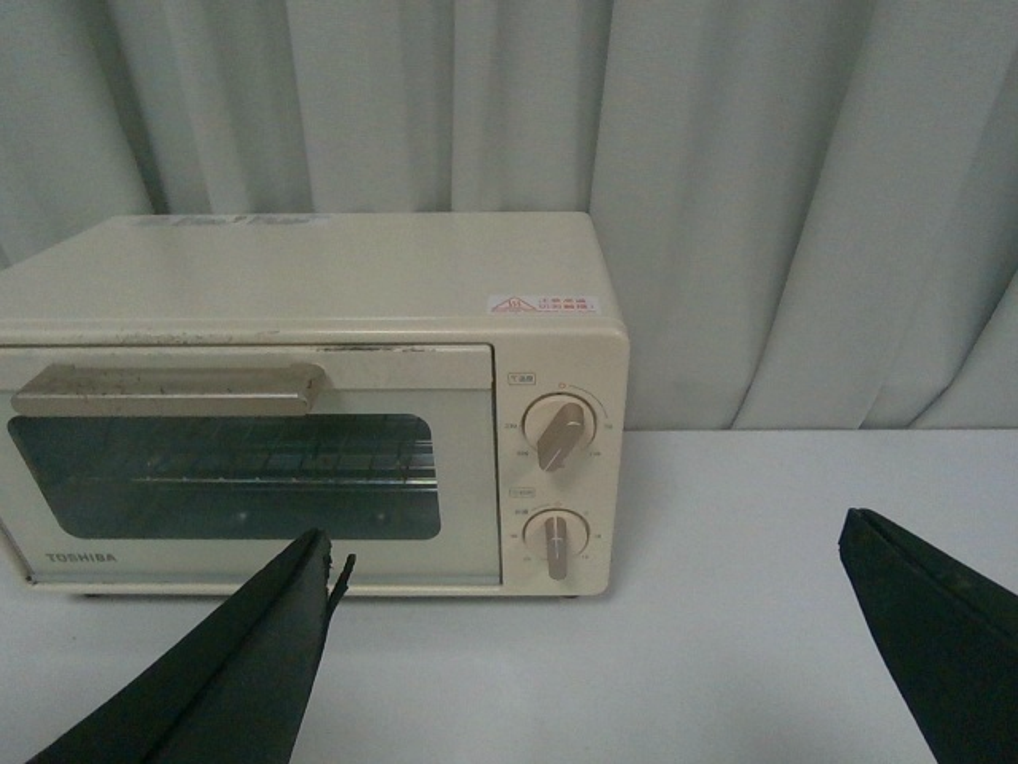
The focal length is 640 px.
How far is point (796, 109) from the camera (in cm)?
42.5
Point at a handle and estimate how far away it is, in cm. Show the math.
Location: (167, 385)
Edges: (21, 389), (318, 389)
Apparent span = 318 - 21 = 297 px
Actual span ≈ 13.3 cm
Depth = focal length · actual span / apparent span = 640 · 13.3 / 297 = 28.7 cm
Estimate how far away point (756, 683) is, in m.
0.360
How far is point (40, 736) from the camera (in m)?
0.336
